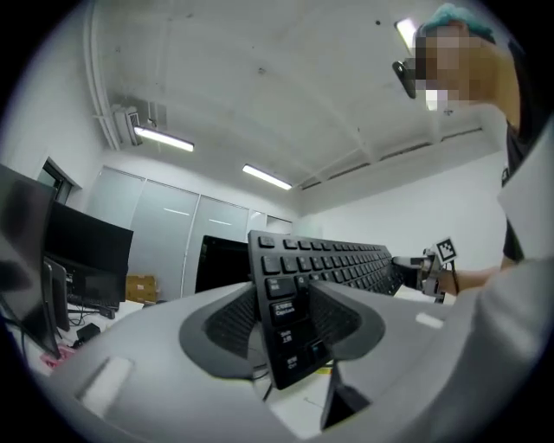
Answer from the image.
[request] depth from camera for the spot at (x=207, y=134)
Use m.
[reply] About 2.404 metres from the camera.
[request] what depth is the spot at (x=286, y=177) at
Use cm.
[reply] It's 388.6 centimetres away.
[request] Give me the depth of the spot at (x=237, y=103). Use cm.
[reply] About 176.7 centimetres from the camera.
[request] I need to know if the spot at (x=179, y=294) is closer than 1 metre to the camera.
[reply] No.
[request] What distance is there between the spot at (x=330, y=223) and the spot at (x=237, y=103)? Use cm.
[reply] Looks like 324.6 centimetres.
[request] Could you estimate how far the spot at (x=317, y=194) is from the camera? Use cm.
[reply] Approximately 377.3 centimetres.
